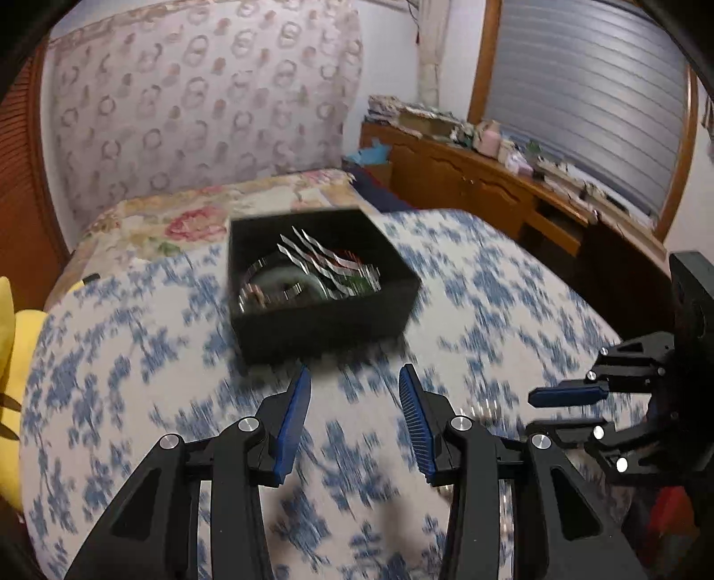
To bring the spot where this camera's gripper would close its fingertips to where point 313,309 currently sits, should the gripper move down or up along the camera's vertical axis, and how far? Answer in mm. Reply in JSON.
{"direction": "up", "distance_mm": 31}

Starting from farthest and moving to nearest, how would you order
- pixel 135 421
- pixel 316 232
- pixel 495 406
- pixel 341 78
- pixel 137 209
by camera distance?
1. pixel 341 78
2. pixel 137 209
3. pixel 316 232
4. pixel 495 406
5. pixel 135 421

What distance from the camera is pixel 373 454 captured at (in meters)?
0.15

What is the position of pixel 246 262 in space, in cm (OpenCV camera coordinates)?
(-10.6, -3.9, 24.7)

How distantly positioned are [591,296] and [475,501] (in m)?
0.92

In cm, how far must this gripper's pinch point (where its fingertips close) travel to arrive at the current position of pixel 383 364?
7.4

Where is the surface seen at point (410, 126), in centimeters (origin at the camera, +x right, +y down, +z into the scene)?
(36.5, -119.8, 154.8)

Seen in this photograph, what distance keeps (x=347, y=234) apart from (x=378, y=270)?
0.06 metres

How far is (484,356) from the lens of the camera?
0.22 metres

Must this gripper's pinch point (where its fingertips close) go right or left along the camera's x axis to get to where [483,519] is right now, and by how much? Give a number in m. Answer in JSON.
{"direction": "right", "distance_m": 0.028}

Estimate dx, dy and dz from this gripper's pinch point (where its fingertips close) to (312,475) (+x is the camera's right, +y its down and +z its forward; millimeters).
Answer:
(-25, 65, 4)

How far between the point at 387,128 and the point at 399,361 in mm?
2013

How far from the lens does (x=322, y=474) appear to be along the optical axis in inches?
5.34

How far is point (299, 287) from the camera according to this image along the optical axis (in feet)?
0.72

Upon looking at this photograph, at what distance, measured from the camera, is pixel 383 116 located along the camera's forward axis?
1765mm

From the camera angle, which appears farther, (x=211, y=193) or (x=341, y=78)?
(x=341, y=78)

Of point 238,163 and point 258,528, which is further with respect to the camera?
point 238,163

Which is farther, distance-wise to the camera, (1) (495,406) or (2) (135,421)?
(1) (495,406)

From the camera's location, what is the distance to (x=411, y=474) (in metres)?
0.14

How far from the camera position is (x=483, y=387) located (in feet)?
0.63

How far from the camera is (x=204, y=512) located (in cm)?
10.3

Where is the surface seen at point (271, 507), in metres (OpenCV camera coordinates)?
(-0.047, 0.113, 0.116)

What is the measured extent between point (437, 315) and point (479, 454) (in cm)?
19.2

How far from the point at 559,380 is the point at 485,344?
0.09m

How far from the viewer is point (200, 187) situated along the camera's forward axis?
5.280ft

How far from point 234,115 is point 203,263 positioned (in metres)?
1.80

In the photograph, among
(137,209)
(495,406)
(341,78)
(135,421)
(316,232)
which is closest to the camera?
(135,421)
